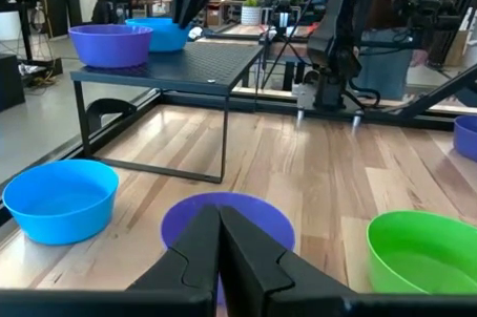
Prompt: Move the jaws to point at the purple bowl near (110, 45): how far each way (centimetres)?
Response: left: 11.5 cm, up: 5.2 cm

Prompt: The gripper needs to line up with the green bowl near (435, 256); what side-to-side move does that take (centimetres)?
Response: right: 21.8 cm

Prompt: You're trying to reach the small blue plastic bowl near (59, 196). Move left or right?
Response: left

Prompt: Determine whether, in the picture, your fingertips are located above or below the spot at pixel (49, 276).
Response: above

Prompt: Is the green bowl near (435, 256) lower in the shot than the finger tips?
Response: yes

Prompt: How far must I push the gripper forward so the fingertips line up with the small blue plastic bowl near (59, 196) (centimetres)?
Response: 27.0 cm

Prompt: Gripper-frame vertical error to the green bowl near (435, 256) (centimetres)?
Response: down: 13.2 cm

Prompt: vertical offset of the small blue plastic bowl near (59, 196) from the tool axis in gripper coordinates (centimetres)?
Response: down: 11.6 cm

